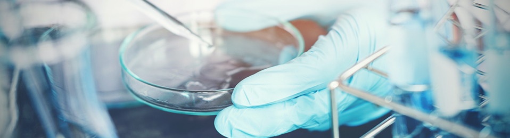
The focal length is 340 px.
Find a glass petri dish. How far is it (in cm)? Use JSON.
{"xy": [200, 64], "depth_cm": 18.3}
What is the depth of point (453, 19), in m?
0.103
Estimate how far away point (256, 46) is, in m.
0.197
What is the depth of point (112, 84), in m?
0.222
